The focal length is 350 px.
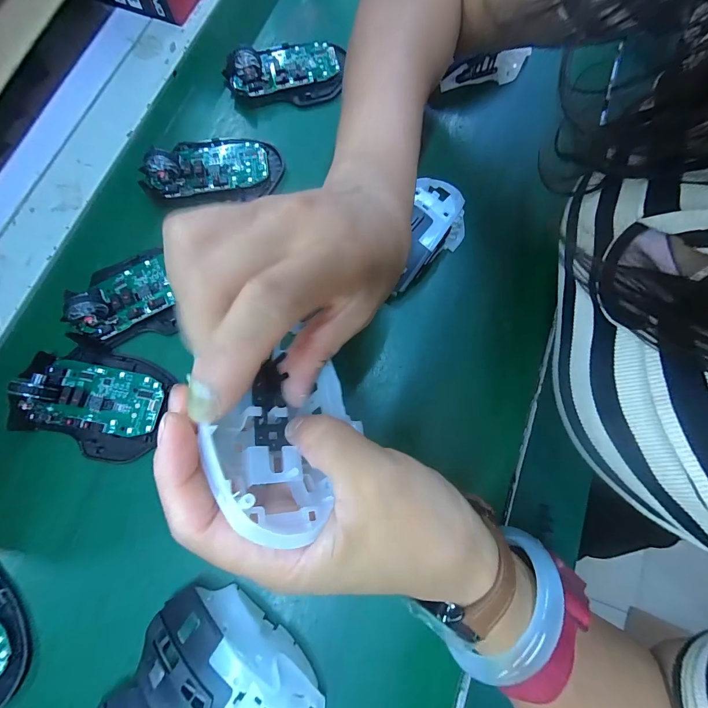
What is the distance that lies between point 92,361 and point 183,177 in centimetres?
16.7

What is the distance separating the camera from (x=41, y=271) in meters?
0.287

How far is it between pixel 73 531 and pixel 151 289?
0.184 m

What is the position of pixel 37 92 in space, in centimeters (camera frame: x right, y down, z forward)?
(-30.1, -24.8, 32.8)

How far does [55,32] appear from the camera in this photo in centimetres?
32.4

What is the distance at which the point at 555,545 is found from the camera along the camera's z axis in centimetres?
23.9

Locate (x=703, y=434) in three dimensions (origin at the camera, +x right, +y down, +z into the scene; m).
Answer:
(0.146, 0.033, 0.144)

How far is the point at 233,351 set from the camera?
96mm

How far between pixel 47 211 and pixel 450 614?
0.412 m

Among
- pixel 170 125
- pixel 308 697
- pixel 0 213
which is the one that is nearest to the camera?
pixel 308 697

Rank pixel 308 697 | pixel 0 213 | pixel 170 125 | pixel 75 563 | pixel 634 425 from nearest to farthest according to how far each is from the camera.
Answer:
pixel 634 425 < pixel 308 697 < pixel 75 563 < pixel 0 213 < pixel 170 125

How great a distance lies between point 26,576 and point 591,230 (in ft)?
1.392

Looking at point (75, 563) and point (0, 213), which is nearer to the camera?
point (75, 563)

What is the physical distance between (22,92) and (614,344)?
52.4 cm

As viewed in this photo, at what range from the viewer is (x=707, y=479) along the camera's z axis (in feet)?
0.466

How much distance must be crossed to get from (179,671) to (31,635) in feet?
0.365

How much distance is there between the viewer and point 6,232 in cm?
29.4

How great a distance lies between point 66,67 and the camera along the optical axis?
34.4 cm

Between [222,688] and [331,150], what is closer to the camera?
[222,688]

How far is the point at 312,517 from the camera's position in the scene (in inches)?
5.32

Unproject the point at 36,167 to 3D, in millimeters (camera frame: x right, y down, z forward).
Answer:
(-285, -167, 310)

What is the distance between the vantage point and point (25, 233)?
29.4cm

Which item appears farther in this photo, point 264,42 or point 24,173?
point 264,42
